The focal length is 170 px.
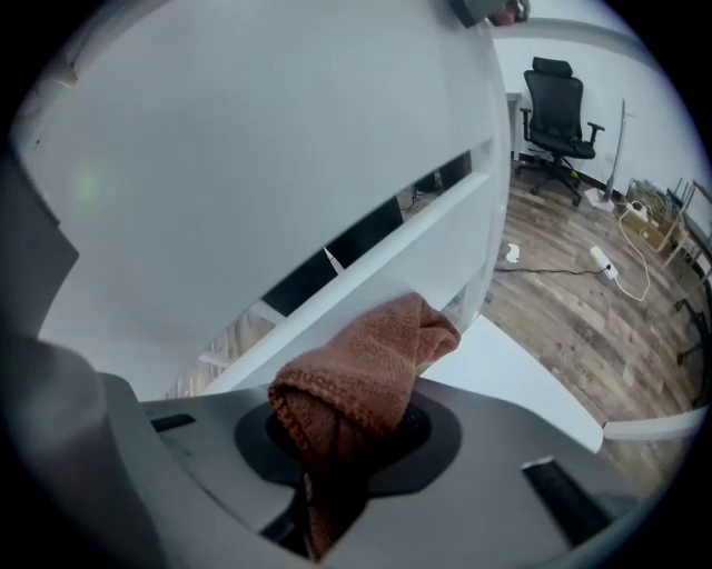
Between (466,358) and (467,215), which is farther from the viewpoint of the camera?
(466,358)

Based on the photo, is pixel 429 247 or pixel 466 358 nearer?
pixel 429 247

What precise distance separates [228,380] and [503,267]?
1009 millimetres

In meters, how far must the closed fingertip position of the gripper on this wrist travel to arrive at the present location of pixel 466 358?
0.267

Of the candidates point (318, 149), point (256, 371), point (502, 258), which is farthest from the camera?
point (502, 258)

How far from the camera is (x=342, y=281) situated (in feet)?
0.267

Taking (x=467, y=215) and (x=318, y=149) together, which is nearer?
(x=318, y=149)

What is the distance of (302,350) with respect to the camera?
0.082 metres

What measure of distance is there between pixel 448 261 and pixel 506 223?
1131mm

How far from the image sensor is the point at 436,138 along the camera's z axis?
0.055 m

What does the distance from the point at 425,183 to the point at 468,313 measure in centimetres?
123.5

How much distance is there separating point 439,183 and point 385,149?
56.03 inches

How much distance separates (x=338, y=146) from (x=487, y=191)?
0.116 metres

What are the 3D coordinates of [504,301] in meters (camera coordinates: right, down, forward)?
(0.655, 0.086, 0.595)

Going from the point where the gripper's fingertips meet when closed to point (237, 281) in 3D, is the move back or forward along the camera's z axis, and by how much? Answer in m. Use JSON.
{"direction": "back", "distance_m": 0.056}

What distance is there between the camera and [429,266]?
0.328 feet

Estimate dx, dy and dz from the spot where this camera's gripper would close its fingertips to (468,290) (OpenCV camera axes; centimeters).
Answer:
(16.1, -4.2, 9.7)

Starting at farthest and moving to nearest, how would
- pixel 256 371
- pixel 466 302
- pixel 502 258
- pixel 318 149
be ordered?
1. pixel 502 258
2. pixel 466 302
3. pixel 256 371
4. pixel 318 149

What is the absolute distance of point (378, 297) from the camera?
0.323 ft

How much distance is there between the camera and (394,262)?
83 mm

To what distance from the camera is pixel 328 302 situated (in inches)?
3.11

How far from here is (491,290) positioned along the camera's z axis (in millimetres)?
647

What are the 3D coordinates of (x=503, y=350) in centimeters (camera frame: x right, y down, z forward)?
(25.9, 12.0, 22.7)

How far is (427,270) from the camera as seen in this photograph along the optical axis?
10.1 cm

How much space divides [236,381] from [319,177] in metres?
0.109

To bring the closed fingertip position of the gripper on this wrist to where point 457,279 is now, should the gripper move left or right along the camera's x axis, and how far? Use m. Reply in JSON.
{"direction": "right", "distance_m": 0.095}

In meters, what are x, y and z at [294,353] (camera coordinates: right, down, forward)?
(-0.033, 0.038, 0.081)
